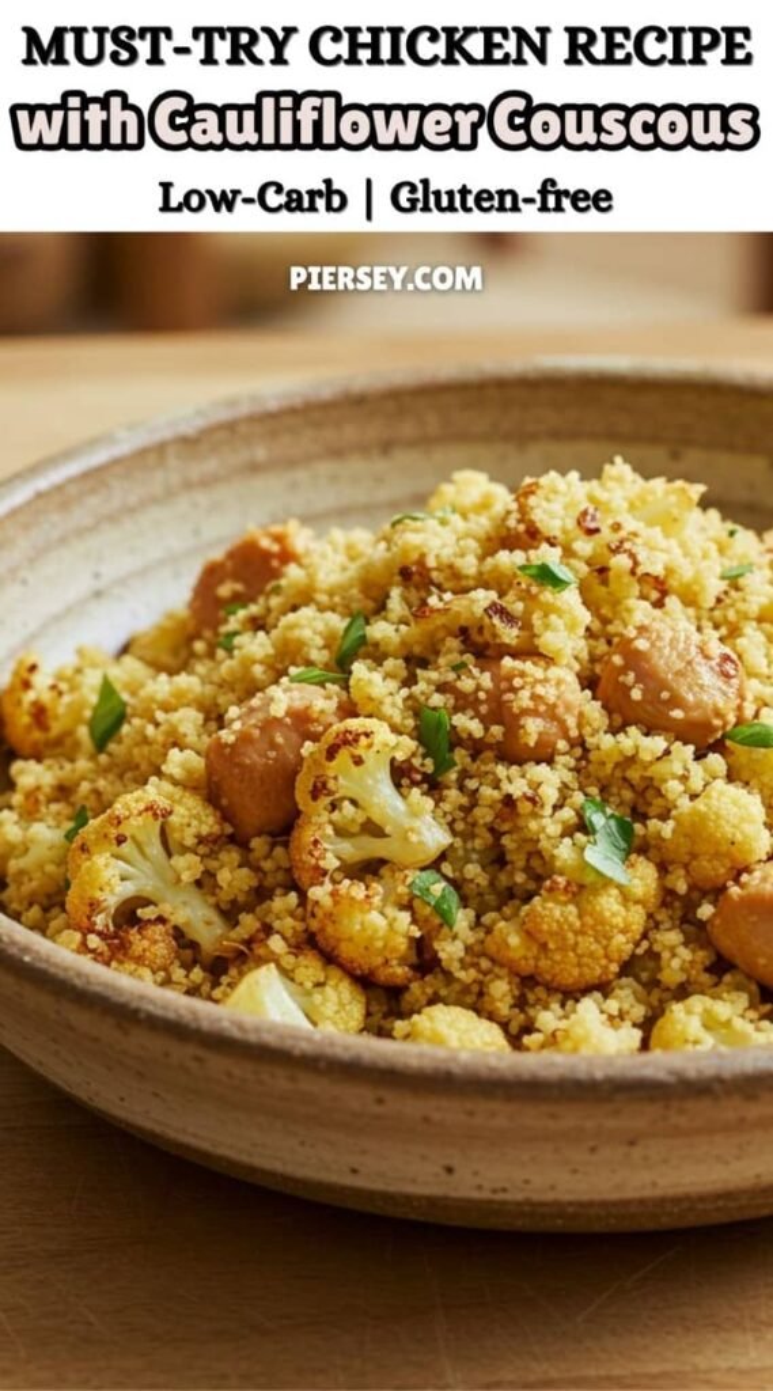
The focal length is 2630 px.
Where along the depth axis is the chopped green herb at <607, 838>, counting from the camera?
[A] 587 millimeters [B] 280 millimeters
A
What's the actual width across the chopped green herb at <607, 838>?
11 millimeters
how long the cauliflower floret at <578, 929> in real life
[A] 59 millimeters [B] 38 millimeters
B
